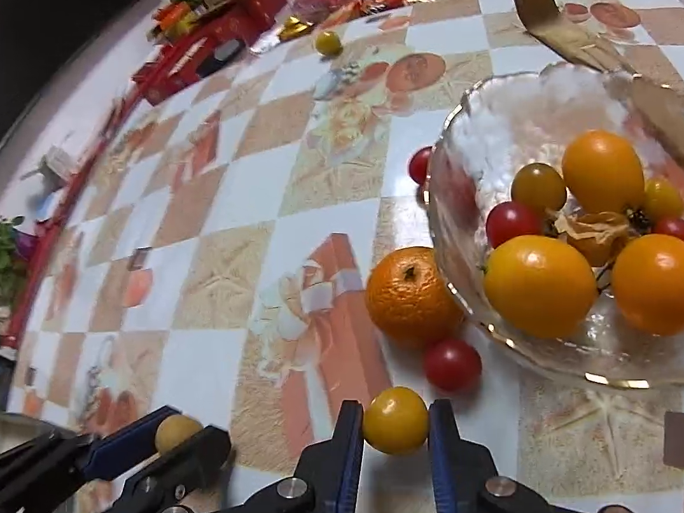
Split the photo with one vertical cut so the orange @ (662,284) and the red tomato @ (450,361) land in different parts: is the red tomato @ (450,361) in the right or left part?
left

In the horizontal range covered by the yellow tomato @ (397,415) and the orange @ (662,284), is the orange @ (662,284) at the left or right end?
right

